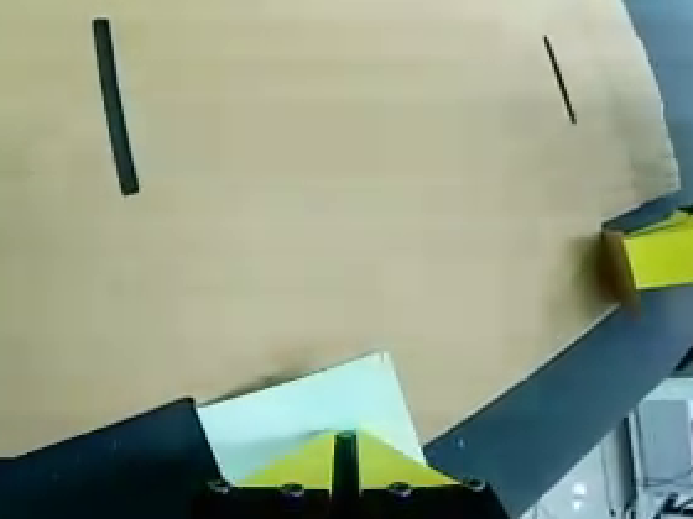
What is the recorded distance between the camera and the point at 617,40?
0.805ft

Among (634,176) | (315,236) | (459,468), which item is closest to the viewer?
(315,236)

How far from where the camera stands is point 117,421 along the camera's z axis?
9.7 cm

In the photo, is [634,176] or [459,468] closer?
[459,468]

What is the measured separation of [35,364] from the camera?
0.089 metres

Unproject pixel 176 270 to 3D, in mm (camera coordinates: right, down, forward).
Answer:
(-37, 3, 109)

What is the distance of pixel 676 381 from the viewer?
51.62 inches

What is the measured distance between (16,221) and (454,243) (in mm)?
120

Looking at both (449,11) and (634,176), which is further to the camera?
(634,176)

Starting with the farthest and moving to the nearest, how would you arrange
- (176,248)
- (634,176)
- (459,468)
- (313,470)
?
1. (634,176)
2. (459,468)
3. (176,248)
4. (313,470)

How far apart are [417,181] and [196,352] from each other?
0.267 feet

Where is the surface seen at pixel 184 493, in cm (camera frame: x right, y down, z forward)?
(-3.6, 5.2, 10.4)

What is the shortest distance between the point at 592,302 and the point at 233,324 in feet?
0.499

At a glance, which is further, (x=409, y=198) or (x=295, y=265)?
(x=409, y=198)

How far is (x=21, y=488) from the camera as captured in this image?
84 millimetres

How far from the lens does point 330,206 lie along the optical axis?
13.4 cm

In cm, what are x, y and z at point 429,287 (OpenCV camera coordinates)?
(2.4, 0.8, 14.9)

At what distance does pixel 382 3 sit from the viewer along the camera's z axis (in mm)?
156

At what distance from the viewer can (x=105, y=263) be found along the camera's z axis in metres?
0.101

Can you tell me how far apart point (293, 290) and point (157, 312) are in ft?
0.111

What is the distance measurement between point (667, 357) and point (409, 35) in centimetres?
22.4

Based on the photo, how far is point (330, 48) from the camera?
5.57 inches

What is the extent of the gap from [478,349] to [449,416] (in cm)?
2.4
